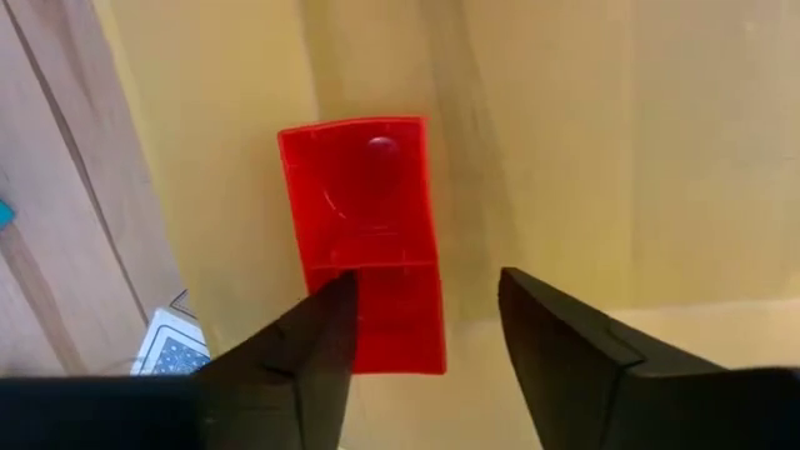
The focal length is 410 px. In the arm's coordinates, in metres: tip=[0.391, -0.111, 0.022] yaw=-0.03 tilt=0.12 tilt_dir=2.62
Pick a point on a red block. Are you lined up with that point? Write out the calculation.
Red block: at (364, 238)
Where the gripper would land: (438, 292)
Error right in the image ≈ -0.018 m
Error up in the image ≈ 0.019 m
Image right, in the arm's axes = (cos(yaw), sin(yaw)) = (cos(-0.03), sin(-0.03)) = (1.000, -0.030)
Image up, in the arm's axes = (-sin(yaw), cos(yaw)) = (0.030, 1.000)
Move = error right × image right + error up × image up = -0.018 × (1.000, -0.030) + 0.019 × (0.030, 1.000) = (-0.017, 0.020) m
Target = tip + move = (0.391, -0.111) + (-0.017, 0.020) = (0.374, -0.091) m
Distance to move = √((-0.017)² + 0.020²) = 0.026 m
Lined up (within 0.02 m)? 0.026 ≥ 0.02, so no
